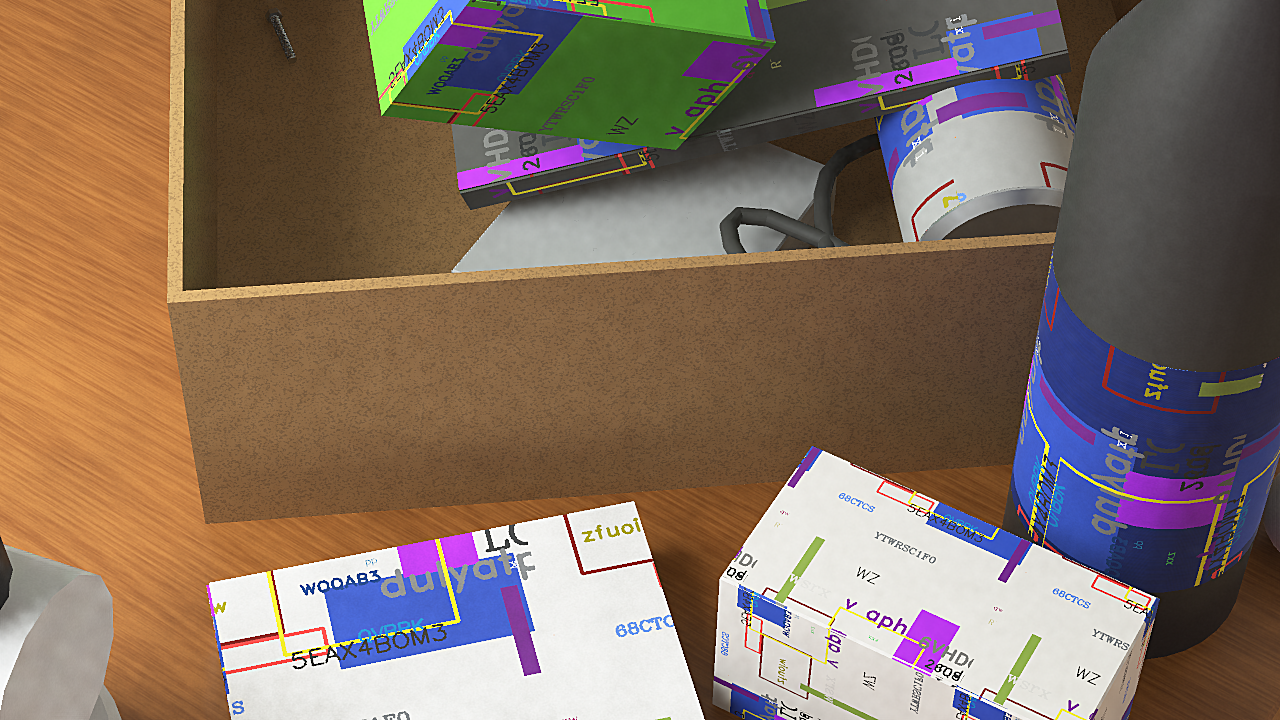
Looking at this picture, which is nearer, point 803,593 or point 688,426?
point 803,593

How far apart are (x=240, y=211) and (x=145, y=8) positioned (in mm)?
138

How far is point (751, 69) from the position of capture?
1.033 m

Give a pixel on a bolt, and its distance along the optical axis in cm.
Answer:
(281, 34), 116.2 cm

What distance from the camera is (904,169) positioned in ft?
3.346

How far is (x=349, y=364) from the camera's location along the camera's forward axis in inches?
36.97

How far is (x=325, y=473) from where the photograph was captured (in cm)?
98.2

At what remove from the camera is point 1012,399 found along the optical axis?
99.1 cm

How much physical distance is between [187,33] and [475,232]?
14.9 centimetres

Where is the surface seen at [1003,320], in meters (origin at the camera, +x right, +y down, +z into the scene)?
(0.128, -0.014, 0.958)

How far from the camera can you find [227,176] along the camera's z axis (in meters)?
1.112

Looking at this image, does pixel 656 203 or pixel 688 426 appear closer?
pixel 688 426

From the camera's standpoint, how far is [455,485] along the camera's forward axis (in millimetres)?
995

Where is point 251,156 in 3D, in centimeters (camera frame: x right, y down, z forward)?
(-16.0, -8.4, 112.0)

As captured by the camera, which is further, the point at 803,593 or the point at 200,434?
the point at 200,434

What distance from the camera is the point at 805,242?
3.410 ft

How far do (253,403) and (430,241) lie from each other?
0.530 feet

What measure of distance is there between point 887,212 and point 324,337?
278mm
